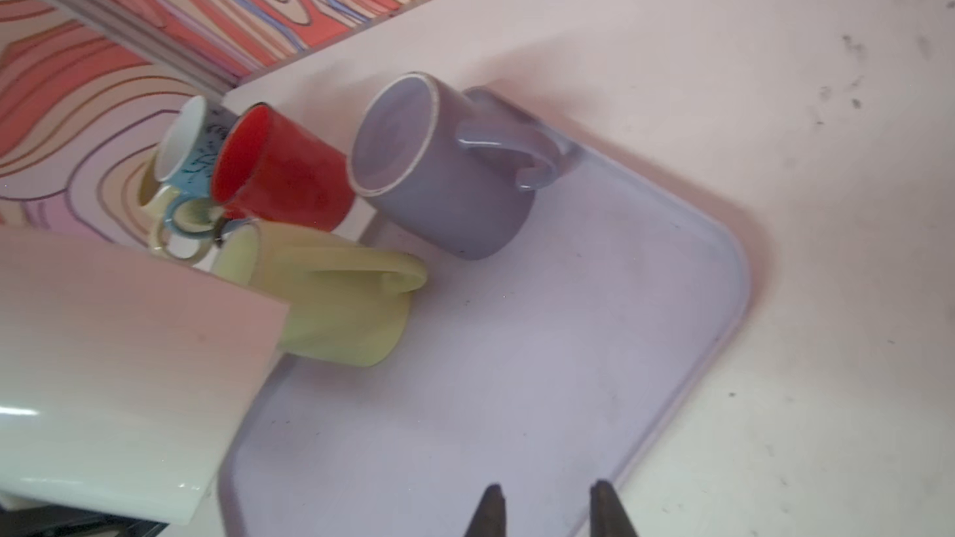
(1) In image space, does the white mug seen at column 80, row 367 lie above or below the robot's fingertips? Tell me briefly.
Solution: The white mug seen at column 80, row 367 appears above the robot's fingertips in the picture.
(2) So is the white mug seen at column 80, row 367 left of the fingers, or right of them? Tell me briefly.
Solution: left
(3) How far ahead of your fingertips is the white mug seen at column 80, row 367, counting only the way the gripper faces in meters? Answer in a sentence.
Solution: That'd be 0.044 m.
